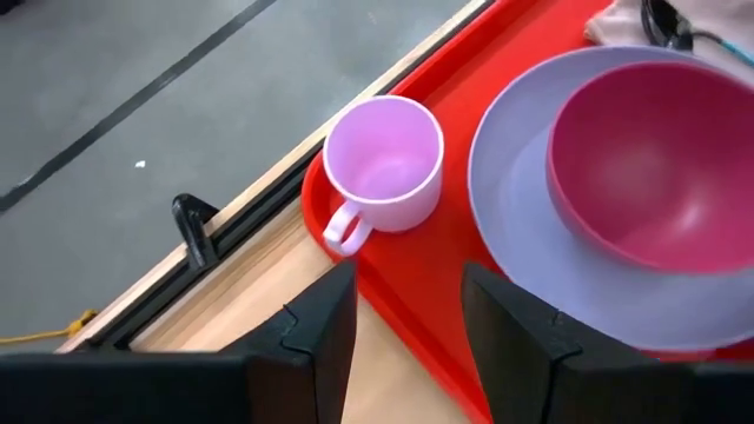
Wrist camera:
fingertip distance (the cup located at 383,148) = 239 mm
